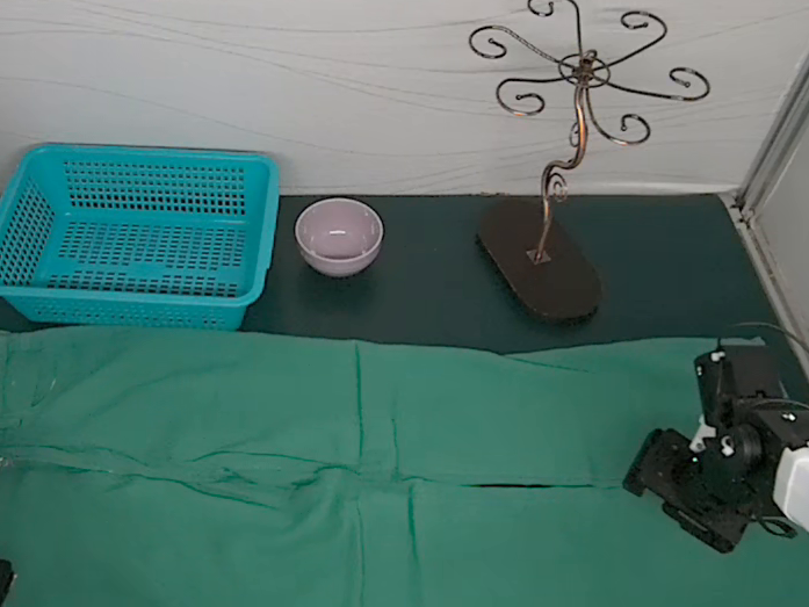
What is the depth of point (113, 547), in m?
0.90
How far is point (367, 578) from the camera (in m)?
0.88
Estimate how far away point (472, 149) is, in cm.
121.3
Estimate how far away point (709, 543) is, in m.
0.79
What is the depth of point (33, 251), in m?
1.13
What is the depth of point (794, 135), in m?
1.15
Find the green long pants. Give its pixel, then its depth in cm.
(221, 517), 91.7 cm
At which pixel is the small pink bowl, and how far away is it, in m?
(332, 235), 1.145 m
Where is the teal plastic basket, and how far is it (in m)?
(79, 235), 1.191 m
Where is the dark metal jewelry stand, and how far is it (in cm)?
(521, 237), 115.2 cm
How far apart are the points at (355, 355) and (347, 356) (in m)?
0.01
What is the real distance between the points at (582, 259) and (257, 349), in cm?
45.6
